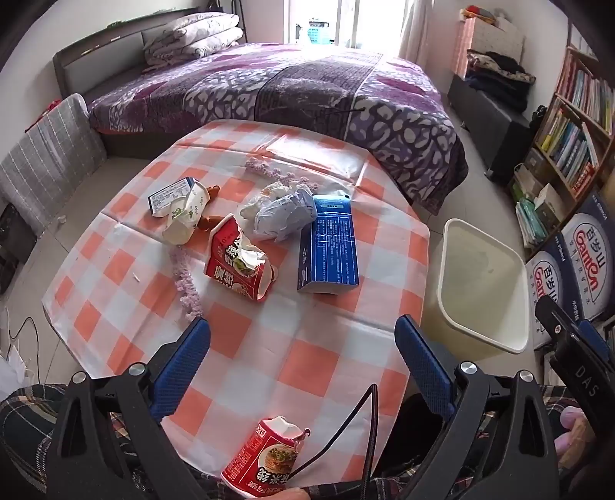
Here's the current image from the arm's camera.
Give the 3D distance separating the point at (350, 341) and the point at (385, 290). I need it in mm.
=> 88
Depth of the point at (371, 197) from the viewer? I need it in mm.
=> 416
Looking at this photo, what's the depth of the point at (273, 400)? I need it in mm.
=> 225
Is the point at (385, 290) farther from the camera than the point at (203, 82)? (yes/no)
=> No
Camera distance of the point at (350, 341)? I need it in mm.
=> 266
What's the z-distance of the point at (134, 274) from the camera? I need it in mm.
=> 302
